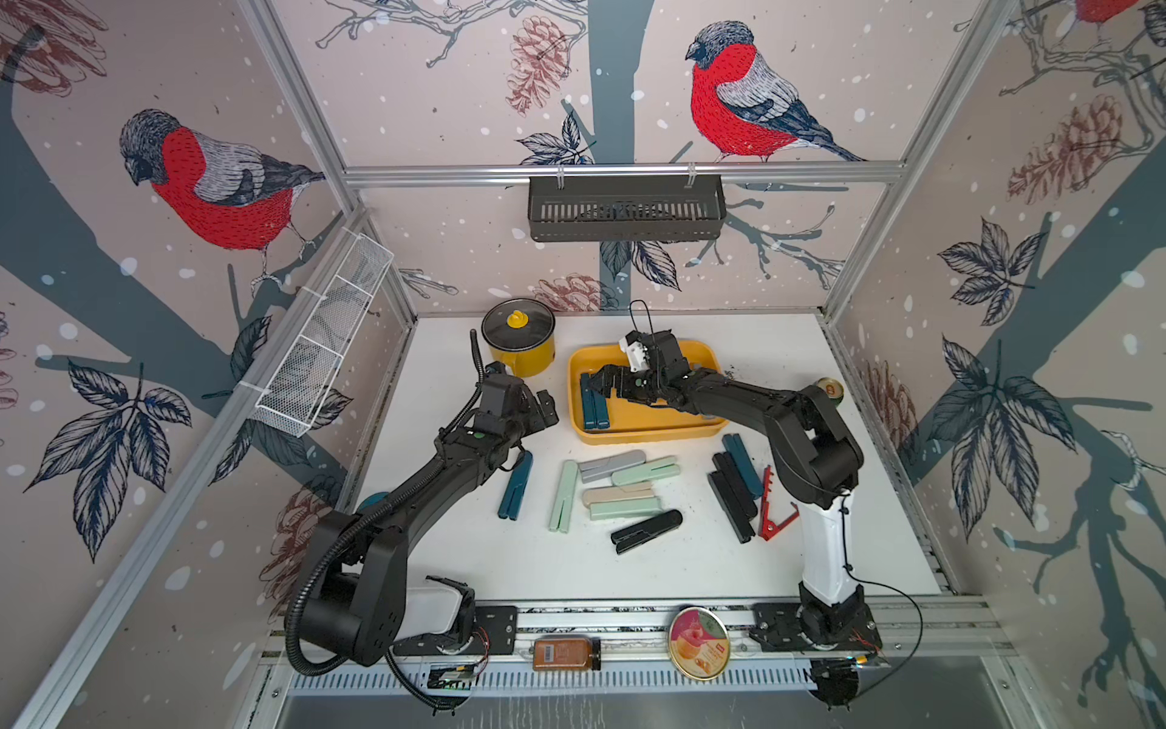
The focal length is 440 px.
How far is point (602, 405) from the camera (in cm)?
100.9
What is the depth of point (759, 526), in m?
0.857
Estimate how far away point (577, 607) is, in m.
0.782
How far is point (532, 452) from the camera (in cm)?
95.9
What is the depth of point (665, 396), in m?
0.774
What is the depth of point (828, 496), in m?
0.551
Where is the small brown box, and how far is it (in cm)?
(551, 652), 69.1 cm
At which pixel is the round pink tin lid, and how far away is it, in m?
(698, 638), 0.705 m
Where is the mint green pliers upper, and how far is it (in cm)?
(669, 465), 92.3 cm
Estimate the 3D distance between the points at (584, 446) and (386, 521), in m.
0.551
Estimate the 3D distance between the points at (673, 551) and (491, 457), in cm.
42.2
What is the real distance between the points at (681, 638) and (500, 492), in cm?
42.2
